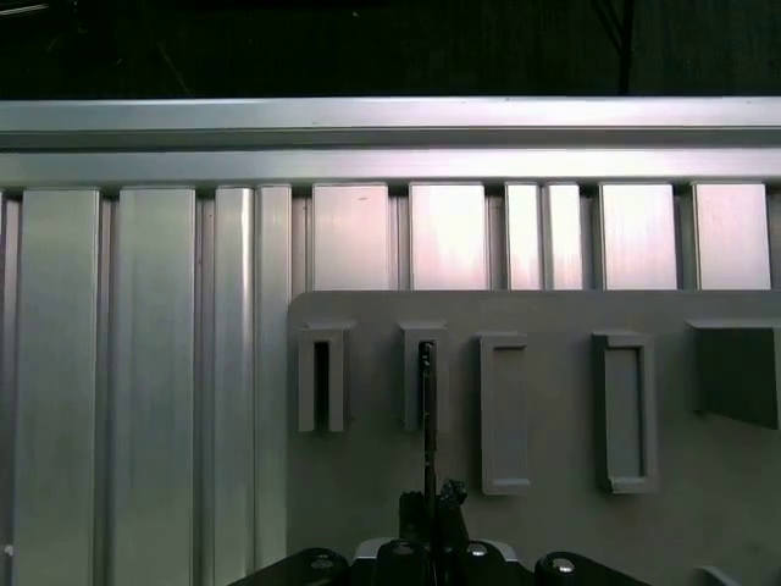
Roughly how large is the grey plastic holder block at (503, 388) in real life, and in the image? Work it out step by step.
Actual size ≈ 5.9 cm
Edges: (502, 332), (506, 494)
Size in the image = √((506 − 502)² + (494 − 332)²) = 162 px
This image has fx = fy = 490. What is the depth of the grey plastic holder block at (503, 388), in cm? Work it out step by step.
Distance from the camera = focal length × actual size ÷ size in the image = 490 × 5.9 ÷ 162 = 17.8 cm
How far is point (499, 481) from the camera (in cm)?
17.6
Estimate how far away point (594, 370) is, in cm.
18.7
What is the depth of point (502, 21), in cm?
100.6
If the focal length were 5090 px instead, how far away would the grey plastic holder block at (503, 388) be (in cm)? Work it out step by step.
Distance from the camera = focal length × actual size ÷ size in the image = 5090 × 5.9 ÷ 162 = 185.4 cm
